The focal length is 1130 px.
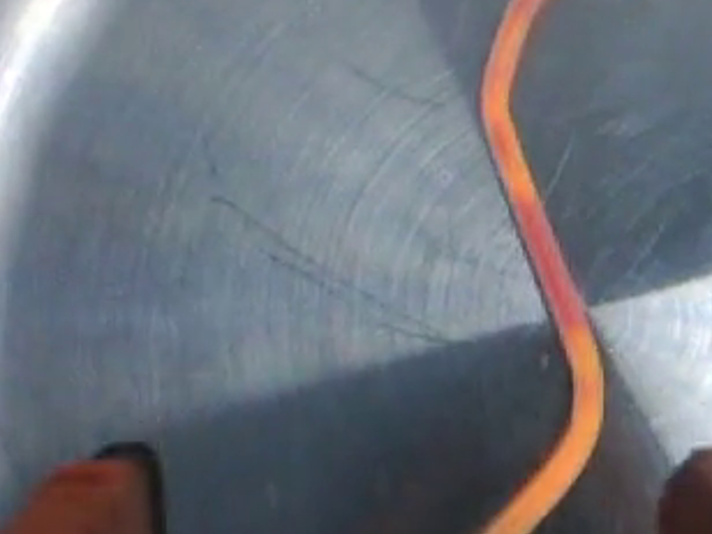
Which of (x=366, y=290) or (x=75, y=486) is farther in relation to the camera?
(x=366, y=290)

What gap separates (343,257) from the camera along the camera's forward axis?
0.658 ft

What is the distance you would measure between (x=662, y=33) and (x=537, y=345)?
60 millimetres

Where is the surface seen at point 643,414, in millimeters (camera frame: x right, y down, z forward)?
(49, 25, 191)

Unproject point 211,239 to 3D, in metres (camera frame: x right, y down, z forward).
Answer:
(-0.026, -0.005, 0.203)

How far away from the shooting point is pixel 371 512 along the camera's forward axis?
0.636ft

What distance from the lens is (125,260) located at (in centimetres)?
20.5

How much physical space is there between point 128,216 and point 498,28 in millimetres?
75

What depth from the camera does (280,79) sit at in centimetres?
20.6

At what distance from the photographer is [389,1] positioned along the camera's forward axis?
0.676ft

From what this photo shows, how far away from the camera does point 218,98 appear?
207mm

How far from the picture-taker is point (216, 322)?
201 mm

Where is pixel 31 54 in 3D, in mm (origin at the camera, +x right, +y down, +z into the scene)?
(-58, -38, 207)

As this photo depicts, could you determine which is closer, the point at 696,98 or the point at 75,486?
the point at 75,486

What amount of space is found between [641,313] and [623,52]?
0.047 metres

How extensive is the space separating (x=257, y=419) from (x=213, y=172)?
0.146 feet

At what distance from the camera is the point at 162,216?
20.5 centimetres

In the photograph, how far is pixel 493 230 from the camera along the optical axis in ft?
0.651

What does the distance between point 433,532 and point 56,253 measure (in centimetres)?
8.2

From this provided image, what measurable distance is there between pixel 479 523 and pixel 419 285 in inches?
1.63

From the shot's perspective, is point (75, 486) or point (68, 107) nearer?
point (75, 486)
